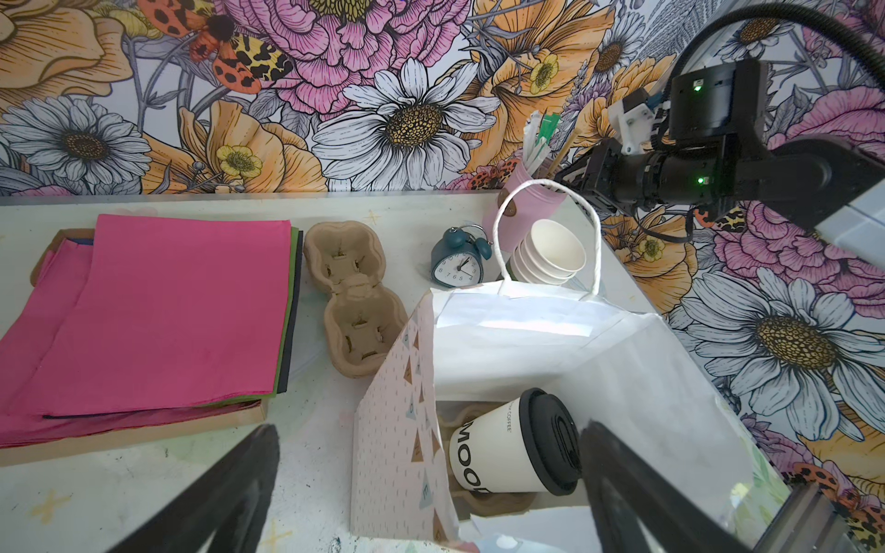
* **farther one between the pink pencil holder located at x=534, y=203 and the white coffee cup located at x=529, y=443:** The pink pencil holder
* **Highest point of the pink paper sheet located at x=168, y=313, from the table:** 8 centimetres
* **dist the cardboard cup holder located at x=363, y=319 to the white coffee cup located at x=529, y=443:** 25 centimetres
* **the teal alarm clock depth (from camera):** 49 centimetres
